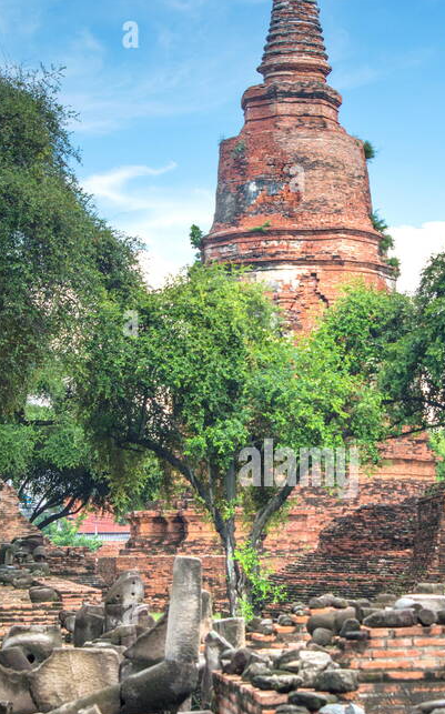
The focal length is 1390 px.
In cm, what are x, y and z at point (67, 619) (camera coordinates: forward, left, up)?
(1243, 140, -235)

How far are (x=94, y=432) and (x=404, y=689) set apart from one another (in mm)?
15516

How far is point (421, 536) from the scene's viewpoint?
17462mm

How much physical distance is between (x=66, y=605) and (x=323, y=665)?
8.07 m

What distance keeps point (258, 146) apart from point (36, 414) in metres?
10.4

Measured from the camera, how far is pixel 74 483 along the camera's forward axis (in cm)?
3688

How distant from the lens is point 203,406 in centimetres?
2049

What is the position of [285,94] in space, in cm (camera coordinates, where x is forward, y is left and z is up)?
(2776, -125, 505)

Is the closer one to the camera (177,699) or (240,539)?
(177,699)

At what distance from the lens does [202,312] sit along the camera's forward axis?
20781 millimetres

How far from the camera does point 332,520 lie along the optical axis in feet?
82.6

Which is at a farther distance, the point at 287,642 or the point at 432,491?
the point at 432,491

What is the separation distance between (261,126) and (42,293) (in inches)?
365

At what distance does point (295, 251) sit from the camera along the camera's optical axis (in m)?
26.8

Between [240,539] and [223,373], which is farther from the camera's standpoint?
[240,539]

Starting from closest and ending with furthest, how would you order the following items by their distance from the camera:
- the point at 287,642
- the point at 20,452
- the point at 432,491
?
the point at 287,642 < the point at 432,491 < the point at 20,452

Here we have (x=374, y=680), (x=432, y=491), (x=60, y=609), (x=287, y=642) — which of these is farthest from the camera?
(x=432, y=491)

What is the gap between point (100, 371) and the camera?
69.1ft

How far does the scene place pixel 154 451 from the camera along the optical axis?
22.3 metres

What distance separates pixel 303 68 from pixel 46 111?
807 cm

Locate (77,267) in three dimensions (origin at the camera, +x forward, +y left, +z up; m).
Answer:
(19.95, 2.03, 1.24)

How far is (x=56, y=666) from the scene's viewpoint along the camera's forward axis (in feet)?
24.9

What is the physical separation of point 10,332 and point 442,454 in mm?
25640
